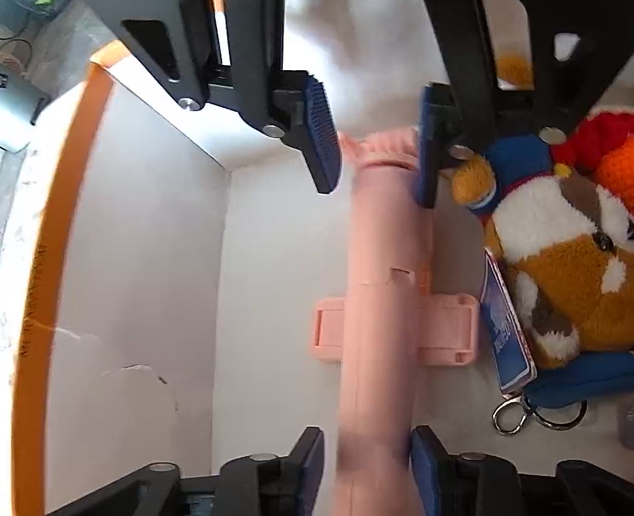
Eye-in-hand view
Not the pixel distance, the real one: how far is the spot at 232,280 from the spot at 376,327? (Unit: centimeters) 7.9
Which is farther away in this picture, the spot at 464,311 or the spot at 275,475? spot at 464,311
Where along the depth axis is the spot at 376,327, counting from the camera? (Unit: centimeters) 13.4
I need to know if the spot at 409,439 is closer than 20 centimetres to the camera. Yes.
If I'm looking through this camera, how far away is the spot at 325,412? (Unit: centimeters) 15.8
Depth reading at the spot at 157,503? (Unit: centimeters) 7.3
